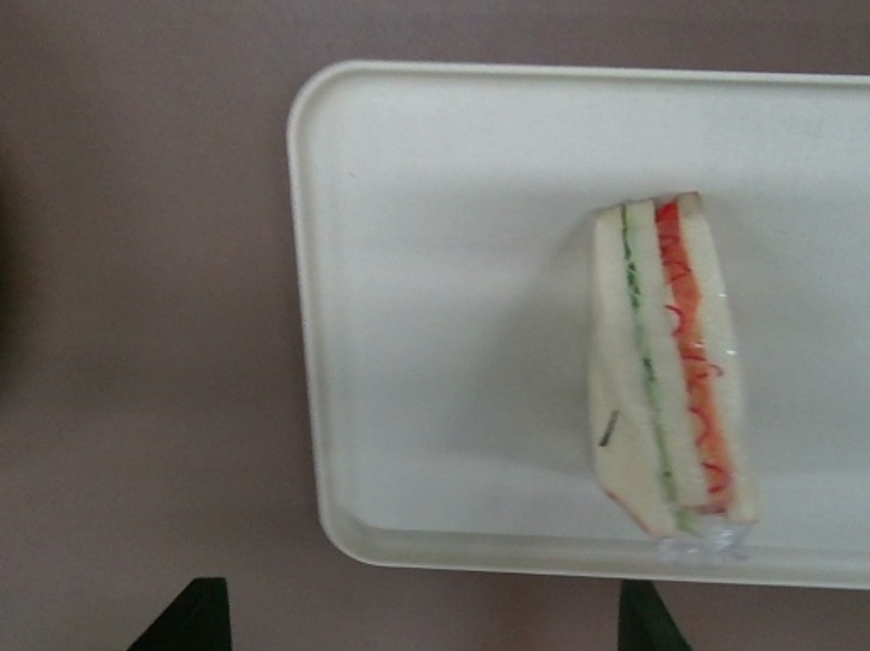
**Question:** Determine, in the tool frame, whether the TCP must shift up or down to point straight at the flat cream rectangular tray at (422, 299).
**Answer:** In the gripper frame, pointing straight at the flat cream rectangular tray at (422, 299) requires the gripper to move up.

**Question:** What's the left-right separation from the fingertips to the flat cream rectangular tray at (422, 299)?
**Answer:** For the flat cream rectangular tray: 0.6 inches to the left.

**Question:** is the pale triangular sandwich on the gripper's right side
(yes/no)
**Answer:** yes

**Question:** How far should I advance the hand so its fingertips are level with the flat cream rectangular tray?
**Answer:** Approximately 7.0 inches.

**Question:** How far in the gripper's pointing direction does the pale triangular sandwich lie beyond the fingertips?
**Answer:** 3.8 inches in the pointing direction.

